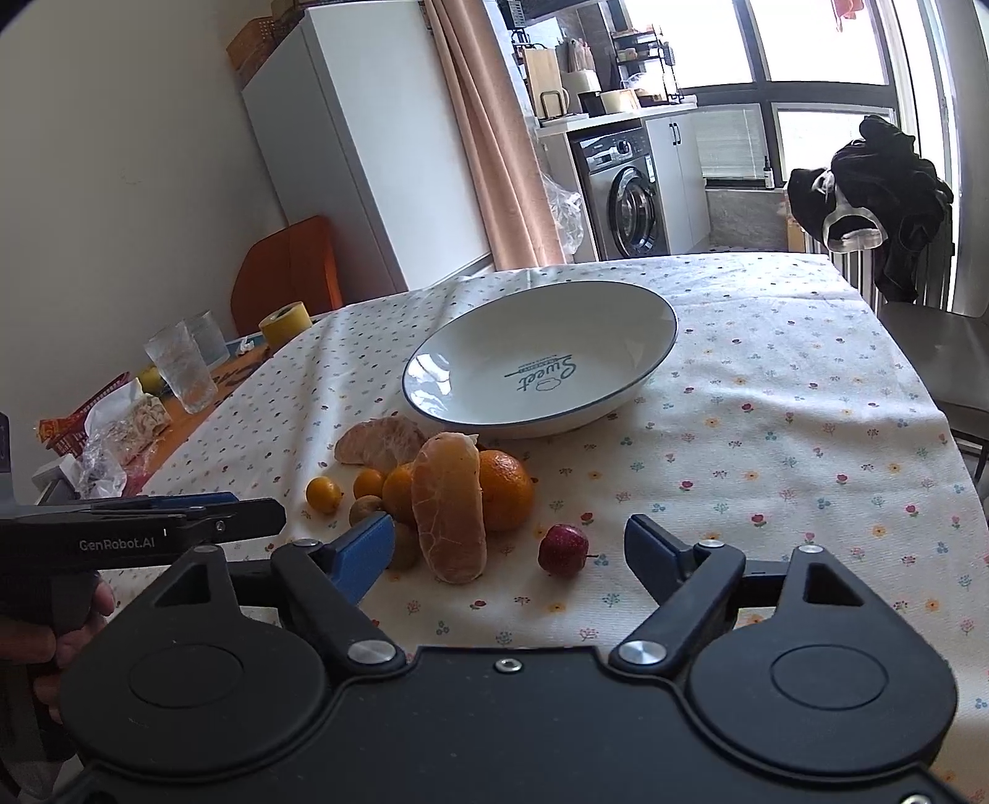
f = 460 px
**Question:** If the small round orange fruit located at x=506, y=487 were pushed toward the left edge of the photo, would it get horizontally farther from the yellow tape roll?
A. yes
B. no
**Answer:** B. no

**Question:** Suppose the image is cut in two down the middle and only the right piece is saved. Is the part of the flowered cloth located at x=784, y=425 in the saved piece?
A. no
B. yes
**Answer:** B. yes

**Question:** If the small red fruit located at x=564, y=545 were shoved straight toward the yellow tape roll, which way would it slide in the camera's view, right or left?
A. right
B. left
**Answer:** B. left

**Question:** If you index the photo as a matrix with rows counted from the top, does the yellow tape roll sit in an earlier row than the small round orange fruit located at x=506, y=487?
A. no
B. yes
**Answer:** B. yes

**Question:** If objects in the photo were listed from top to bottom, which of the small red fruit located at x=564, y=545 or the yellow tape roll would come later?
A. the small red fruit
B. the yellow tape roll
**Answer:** A. the small red fruit

